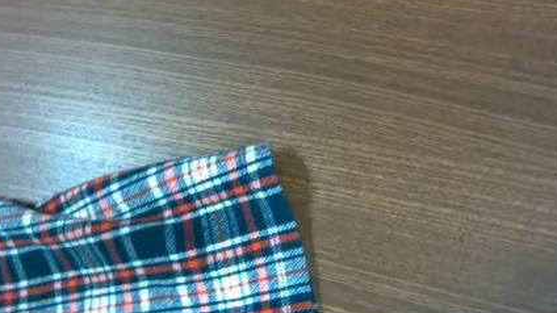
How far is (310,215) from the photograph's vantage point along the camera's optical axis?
251 millimetres

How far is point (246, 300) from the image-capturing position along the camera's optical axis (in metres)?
0.24

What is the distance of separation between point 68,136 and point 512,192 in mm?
279

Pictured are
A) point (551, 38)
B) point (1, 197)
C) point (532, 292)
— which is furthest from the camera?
point (1, 197)

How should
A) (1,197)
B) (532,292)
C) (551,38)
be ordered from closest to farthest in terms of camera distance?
(532,292)
(551,38)
(1,197)

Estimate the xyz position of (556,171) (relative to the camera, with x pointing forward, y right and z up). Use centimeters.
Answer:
(23.3, 14.8, -0.8)

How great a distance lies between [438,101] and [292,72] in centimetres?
8.7

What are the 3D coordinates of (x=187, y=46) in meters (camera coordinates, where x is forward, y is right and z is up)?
(0.286, -0.061, 0.073)

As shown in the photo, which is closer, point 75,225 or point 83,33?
point 75,225

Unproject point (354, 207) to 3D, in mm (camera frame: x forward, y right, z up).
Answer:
(248, 43, -29)

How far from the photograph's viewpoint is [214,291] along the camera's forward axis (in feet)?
0.80

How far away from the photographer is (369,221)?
0.802 feet

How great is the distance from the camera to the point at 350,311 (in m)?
0.24

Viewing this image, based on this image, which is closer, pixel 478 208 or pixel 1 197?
pixel 478 208

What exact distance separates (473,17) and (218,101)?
15.9 centimetres

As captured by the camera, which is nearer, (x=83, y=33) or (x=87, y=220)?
(x=87, y=220)

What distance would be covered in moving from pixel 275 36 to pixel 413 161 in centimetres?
11.5

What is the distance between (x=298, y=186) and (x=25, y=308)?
0.650 feet

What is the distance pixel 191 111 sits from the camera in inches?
10.89

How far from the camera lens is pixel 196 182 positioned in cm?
24.4

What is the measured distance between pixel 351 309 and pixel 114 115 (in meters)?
0.20

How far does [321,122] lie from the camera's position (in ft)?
0.85

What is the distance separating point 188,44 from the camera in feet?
0.94
